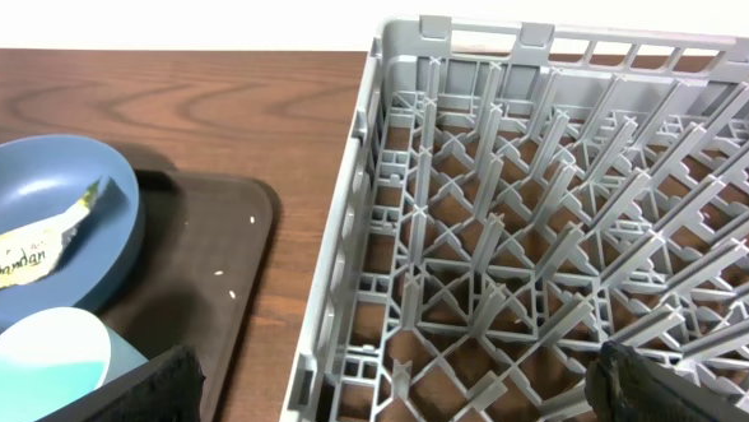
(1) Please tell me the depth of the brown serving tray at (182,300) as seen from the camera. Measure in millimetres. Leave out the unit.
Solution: 346
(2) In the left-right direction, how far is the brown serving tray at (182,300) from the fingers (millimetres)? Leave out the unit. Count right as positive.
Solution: -175
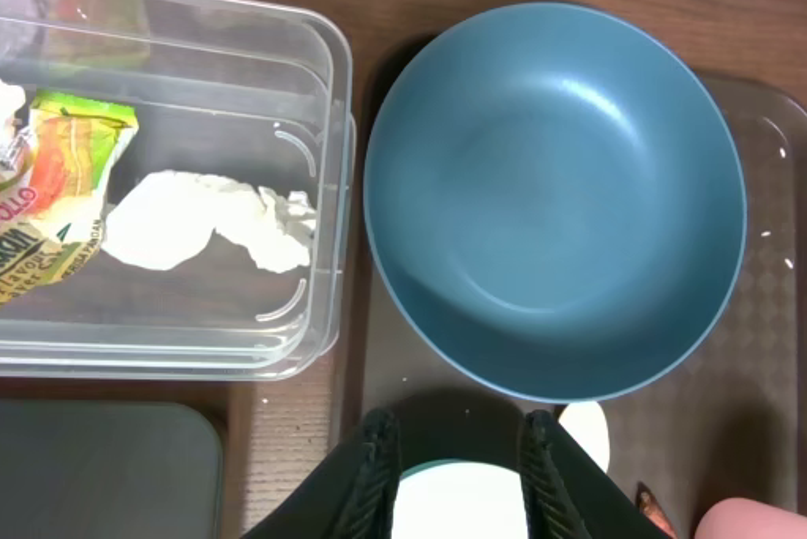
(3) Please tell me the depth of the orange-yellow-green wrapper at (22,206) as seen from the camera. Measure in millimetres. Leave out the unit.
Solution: 220
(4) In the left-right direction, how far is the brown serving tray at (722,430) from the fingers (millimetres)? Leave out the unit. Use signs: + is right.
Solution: +164
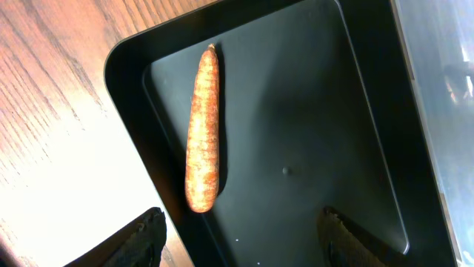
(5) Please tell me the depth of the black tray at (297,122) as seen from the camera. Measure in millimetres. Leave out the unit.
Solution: 202
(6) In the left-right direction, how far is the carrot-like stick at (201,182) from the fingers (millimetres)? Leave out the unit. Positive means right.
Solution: -27
